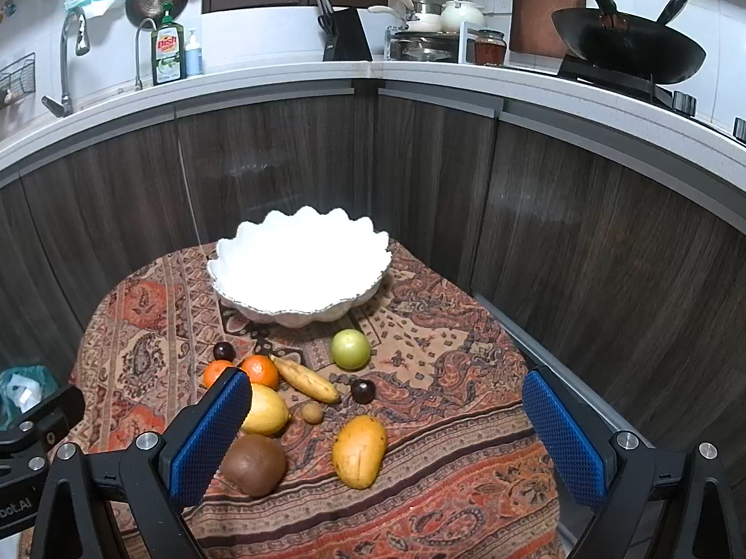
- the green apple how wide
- 49mm.
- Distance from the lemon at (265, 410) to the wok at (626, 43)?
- 706mm.
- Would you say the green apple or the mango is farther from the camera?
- The green apple.
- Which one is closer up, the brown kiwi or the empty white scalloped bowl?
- The brown kiwi.
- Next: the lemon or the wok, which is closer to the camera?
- The lemon.
